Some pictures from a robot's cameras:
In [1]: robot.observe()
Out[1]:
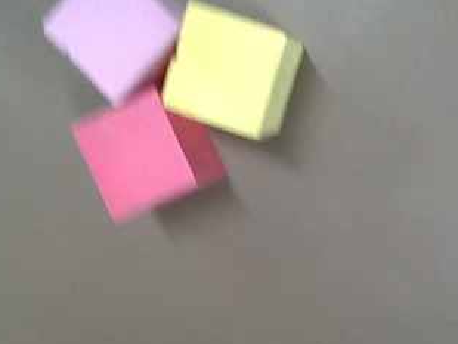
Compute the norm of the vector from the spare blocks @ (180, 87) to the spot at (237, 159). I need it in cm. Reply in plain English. ~7.9 cm
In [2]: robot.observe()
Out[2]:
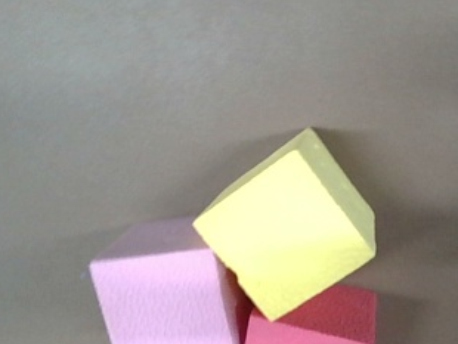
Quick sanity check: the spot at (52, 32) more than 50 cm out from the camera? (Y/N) N
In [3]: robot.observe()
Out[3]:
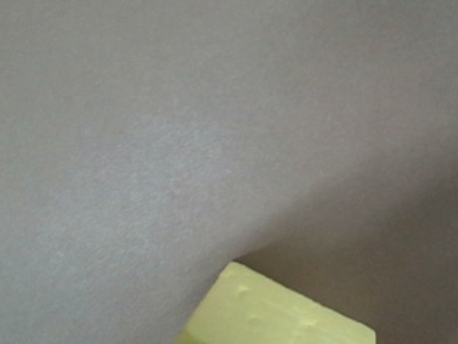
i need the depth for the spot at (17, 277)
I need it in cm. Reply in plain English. 23.0 cm or so.
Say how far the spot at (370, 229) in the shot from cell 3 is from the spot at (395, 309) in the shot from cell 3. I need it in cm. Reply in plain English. About 3.1 cm apart.
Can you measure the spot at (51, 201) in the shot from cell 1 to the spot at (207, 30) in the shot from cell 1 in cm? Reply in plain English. Best guess: 18.8 cm.
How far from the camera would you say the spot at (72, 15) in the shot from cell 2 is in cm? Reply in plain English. Maybe 31.6 cm.
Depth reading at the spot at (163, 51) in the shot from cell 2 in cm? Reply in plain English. Close to 30.9 cm.
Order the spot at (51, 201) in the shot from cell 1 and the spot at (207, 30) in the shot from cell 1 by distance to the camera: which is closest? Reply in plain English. Looks like the spot at (207, 30) in the shot from cell 1.
